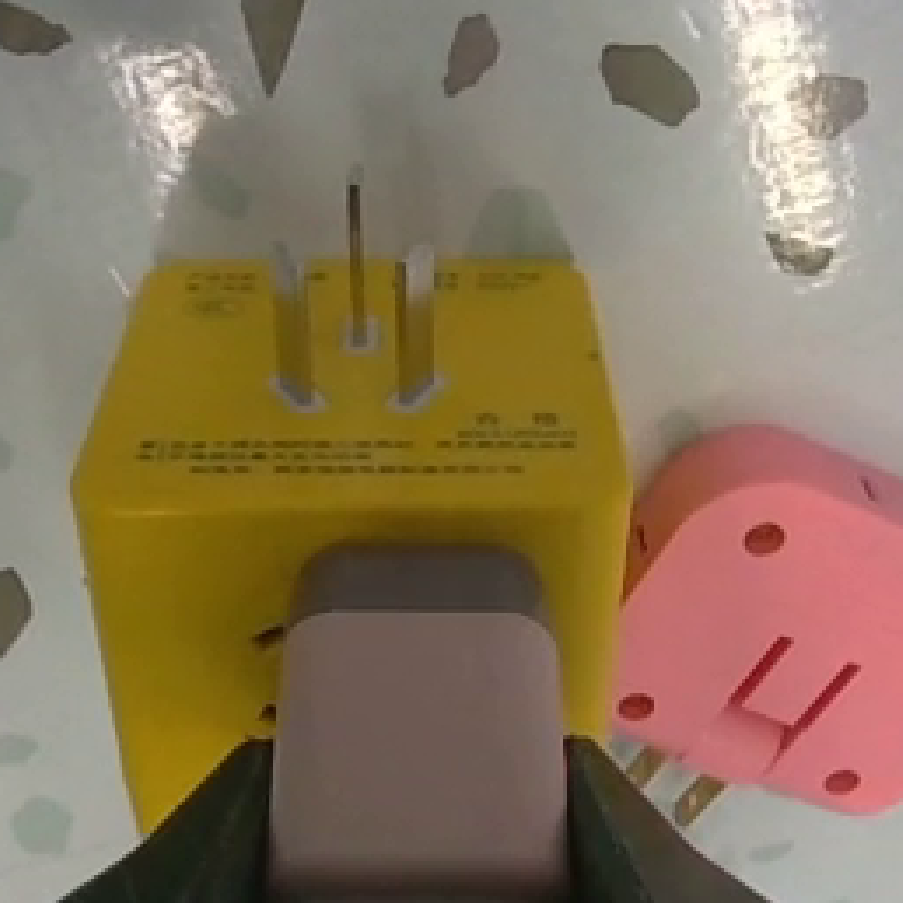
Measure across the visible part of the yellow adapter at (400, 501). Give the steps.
Physical size ≈ 5.8 cm
Endpoints: (87, 561), (623, 460)
Apparent size = √((623 − 87)² + (561 − 460)²) = 545 px
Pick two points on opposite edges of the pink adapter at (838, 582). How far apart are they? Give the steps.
Physical size ≈ 5.5 cm
Endpoints: (759, 781), (884, 469)
Apparent size = √((884 − 759)² + (781 − 469)²) = 336 px
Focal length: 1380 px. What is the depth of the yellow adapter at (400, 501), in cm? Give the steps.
Distance from the camera = focal length × physical size ÷ apparent size = 1380 × 5.8 ÷ 545 = 14.7 cm
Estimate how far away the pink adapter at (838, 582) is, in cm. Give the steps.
Distance from the camera = focal length × physical size ÷ apparent size = 1380 × 5.5 ÷ 336 = 22.6 cm
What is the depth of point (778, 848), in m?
0.261
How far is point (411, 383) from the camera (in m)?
0.156
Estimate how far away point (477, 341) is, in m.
0.164
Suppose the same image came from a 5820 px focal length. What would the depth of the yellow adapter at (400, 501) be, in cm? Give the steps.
Distance from the camera = focal length × physical size ÷ apparent size = 5820 × 5.8 ÷ 545 = 61.9 cm
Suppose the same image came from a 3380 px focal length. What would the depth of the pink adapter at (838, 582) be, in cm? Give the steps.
Distance from the camera = focal length × physical size ÷ apparent size = 3380 × 5.5 ÷ 336 = 55.3 cm
